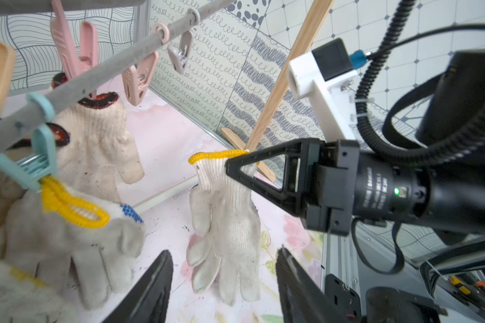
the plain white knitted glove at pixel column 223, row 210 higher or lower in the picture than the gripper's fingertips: Higher.
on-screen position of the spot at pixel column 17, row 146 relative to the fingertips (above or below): Above.
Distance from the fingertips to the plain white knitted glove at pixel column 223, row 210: 11.6 centimetres.
